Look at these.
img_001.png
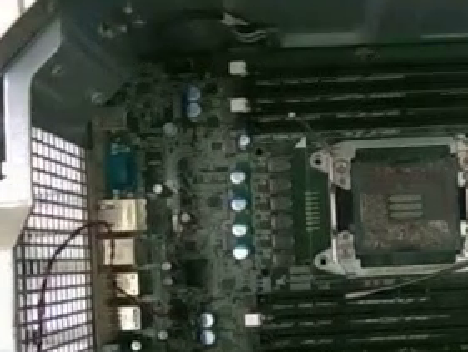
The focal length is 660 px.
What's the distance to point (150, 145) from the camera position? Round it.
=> 38 centimeters.
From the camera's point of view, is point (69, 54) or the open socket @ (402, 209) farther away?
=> The open socket @ (402, 209) is further.
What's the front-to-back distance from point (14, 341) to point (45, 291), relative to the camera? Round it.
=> 5 centimeters, approximately.
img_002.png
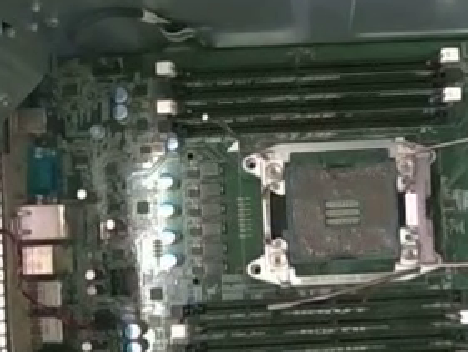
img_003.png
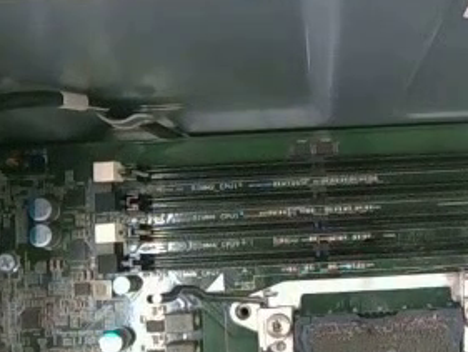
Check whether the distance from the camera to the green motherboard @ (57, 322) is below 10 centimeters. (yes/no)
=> No
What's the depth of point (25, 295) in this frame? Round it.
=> Approximately 25 centimeters.
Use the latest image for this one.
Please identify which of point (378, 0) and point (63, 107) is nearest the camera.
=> The closer one is point (378, 0).
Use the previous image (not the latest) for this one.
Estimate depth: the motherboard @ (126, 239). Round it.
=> Close to 37 centimeters.
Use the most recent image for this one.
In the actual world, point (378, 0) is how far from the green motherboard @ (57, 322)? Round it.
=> Looks like 17 centimeters.
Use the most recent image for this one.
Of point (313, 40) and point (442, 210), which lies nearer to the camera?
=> Should be point (313, 40).
